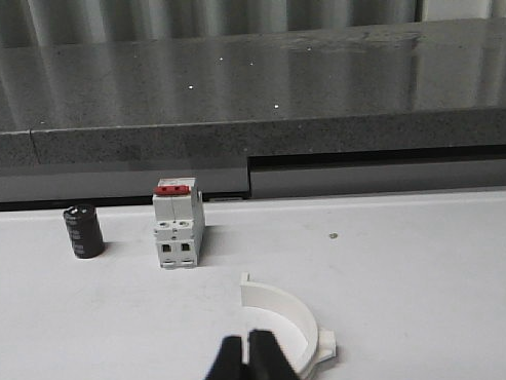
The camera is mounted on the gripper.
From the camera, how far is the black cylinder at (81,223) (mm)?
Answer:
Along the camera's viewing axis, the black cylinder at (81,223) is 471 mm out.
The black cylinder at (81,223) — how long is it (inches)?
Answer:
At full length, the black cylinder at (81,223) measures close to 2.1 in.
